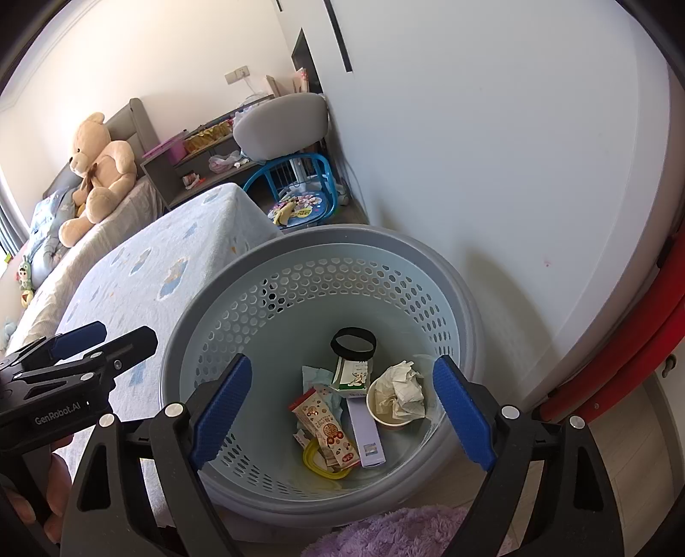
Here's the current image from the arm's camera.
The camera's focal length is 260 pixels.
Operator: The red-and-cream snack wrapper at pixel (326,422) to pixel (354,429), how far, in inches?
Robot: The distance is about 1.5 inches.
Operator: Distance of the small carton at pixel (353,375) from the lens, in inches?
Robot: 13.3 inches or so.
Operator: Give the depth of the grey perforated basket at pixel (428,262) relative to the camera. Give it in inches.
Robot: I'd estimate 8.1 inches.
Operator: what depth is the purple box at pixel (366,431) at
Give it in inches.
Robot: Its depth is about 12.3 inches.
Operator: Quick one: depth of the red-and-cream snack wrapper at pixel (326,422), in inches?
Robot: It's 12.6 inches away.
